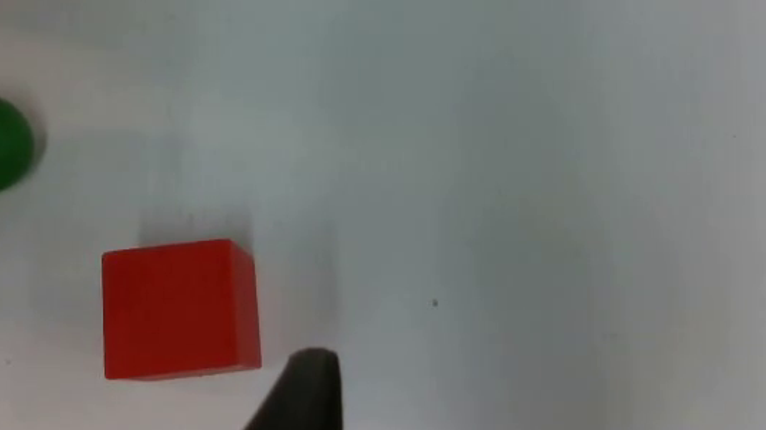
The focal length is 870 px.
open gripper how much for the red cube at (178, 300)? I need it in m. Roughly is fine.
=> about 0.06 m
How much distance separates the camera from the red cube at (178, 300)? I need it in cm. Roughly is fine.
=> about 33 cm
